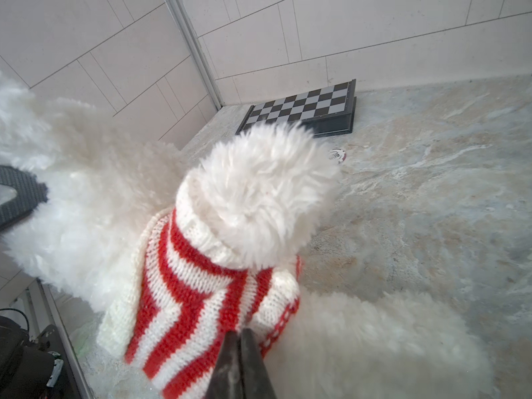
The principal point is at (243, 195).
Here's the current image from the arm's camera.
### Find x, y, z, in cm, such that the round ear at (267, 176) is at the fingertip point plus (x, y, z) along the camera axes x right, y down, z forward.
(1.4, -6.4, -0.9)

